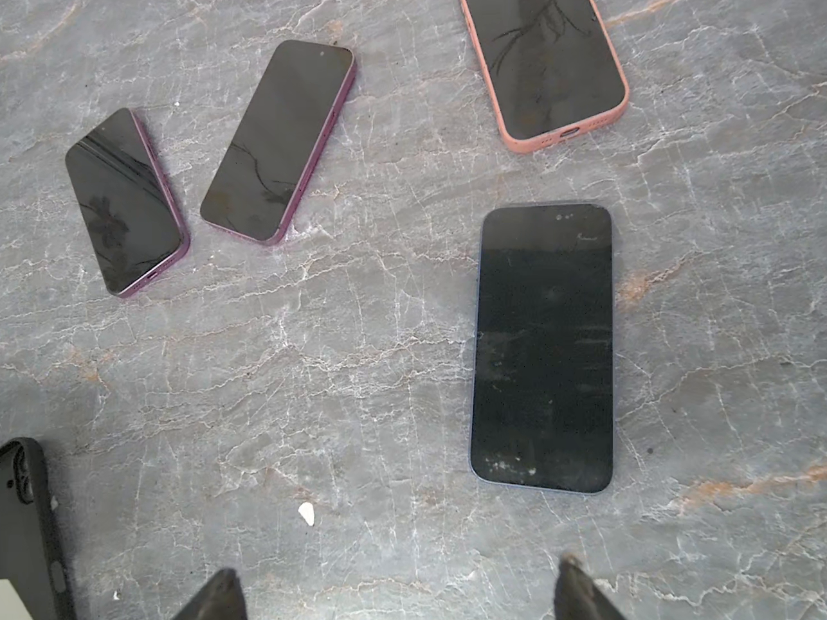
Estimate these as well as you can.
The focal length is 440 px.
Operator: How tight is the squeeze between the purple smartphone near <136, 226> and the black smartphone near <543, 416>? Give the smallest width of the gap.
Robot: 8.2 inches.
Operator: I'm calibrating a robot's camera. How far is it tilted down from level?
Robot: 68°.
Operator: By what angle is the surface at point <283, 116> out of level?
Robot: 1°.
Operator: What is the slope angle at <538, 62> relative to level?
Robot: 1°.
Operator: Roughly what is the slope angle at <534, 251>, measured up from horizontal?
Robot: 2°.
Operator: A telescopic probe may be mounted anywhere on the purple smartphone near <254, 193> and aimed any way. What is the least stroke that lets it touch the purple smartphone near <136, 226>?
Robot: 0.5 inches.
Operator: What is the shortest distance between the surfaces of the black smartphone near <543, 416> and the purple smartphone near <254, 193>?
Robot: 5.0 inches.
